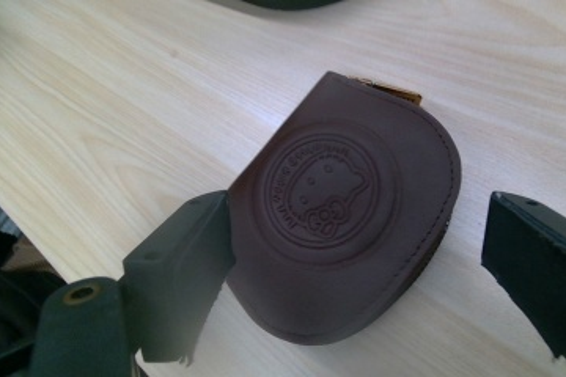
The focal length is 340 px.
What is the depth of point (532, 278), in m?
0.08
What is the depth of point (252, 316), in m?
0.14
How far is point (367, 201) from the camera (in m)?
0.14
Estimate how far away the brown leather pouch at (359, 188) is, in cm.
13.8
